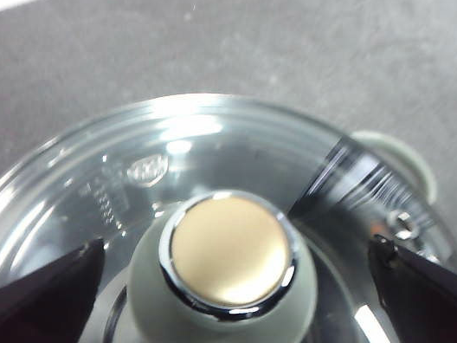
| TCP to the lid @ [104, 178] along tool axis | 9.2 centimeters |
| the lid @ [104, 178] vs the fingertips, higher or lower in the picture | higher |
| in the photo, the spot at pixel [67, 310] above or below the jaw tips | below |
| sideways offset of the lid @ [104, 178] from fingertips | 7.6 centimeters left |
